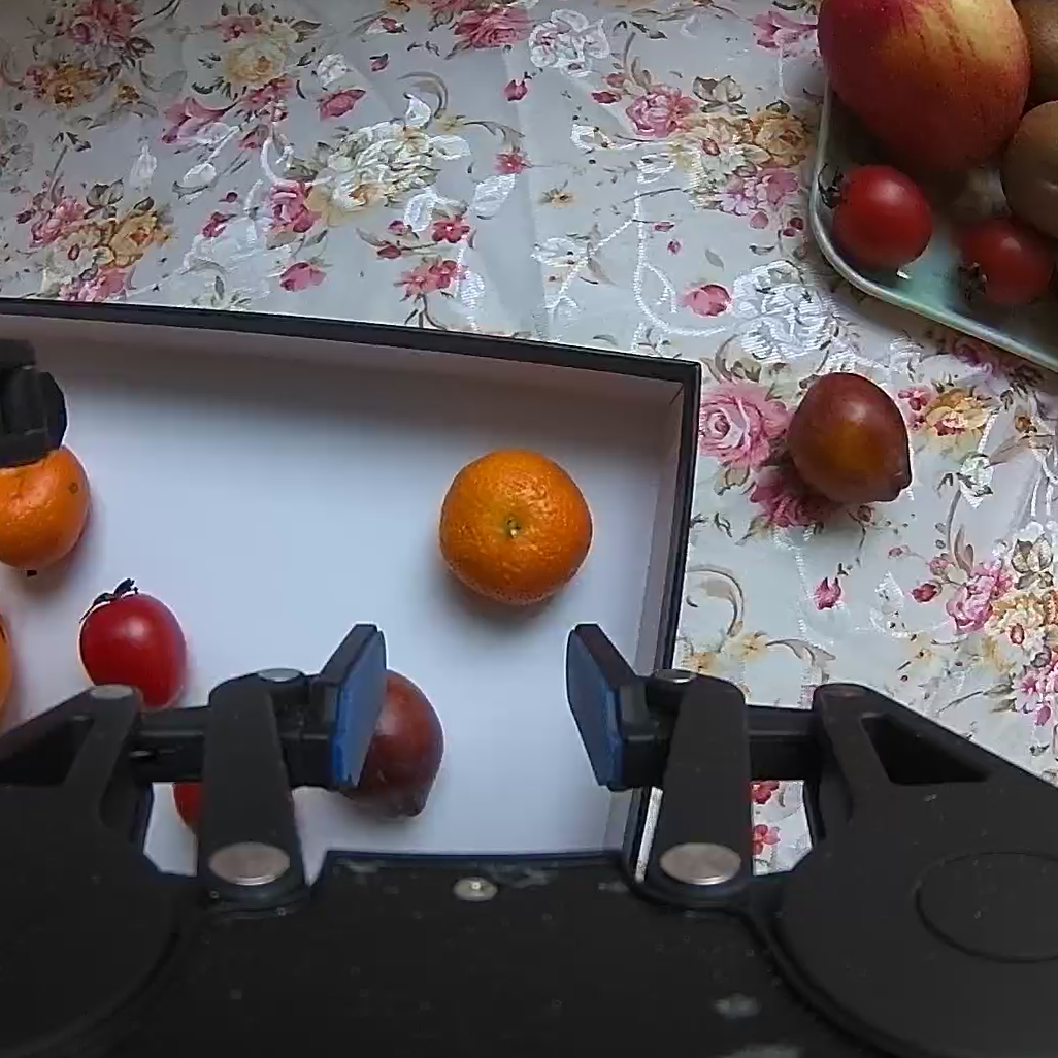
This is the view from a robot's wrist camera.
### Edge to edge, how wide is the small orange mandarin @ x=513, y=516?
39 millimeters

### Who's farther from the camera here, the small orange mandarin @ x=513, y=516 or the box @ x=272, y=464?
the box

